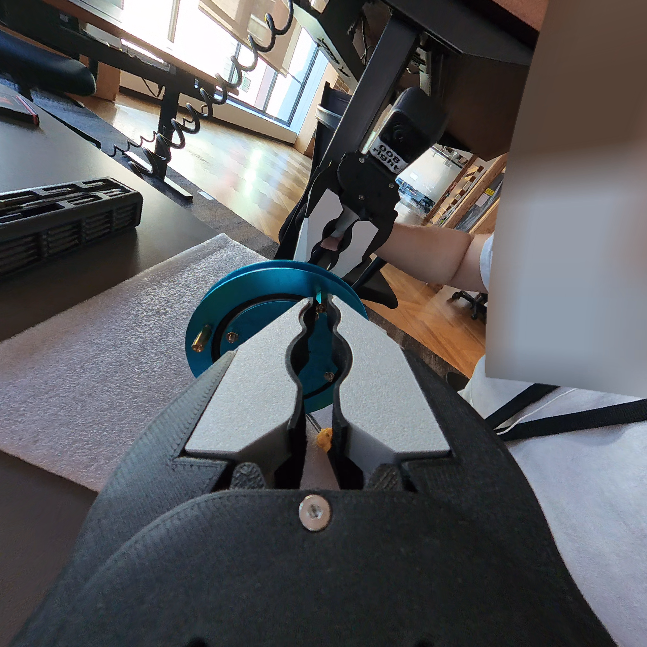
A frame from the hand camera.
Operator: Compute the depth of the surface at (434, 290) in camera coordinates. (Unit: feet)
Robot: 11.9 feet.
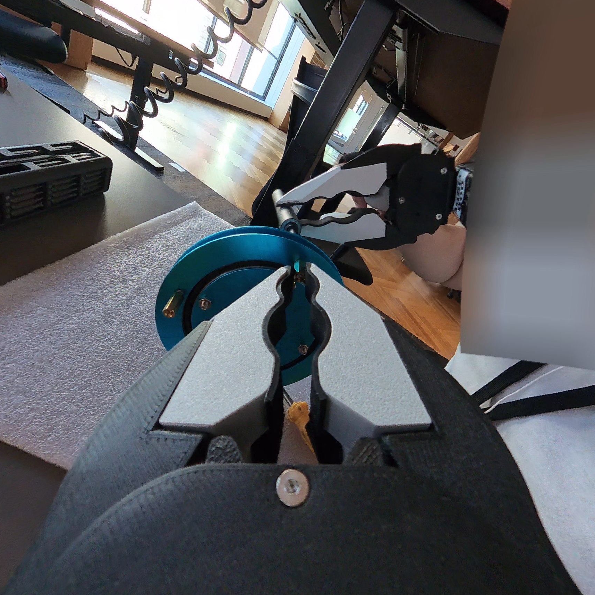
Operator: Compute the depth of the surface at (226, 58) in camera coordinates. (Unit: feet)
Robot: 15.4 feet.
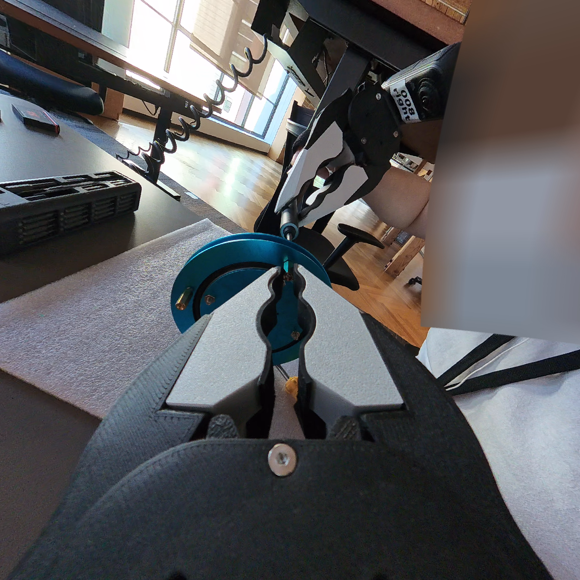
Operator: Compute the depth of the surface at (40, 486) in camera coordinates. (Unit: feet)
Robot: 0.4 feet.
